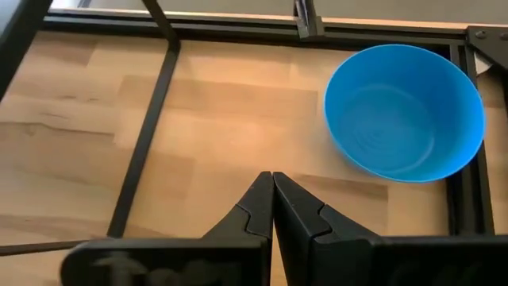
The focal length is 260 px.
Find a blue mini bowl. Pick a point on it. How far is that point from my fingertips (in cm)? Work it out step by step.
Where the fingertips would meet: at (277, 187), depth ≈ 10.9 cm
Blue mini bowl: at (405, 111), depth ≈ 25.1 cm
Ahead = object depth − fingertip depth = 25.1 − 10.9 = 14.2 cm
Right of the fingertips ≈ 13.9 cm
Down from the fingertips ≈ -4.9 cm
Distance = √(ahead² + right² + down²) = √(14.2² + 13.9² + (-4.9)²) = 20.5 cm
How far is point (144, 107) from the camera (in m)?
0.288
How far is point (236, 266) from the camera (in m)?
0.035
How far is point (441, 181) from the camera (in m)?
0.228
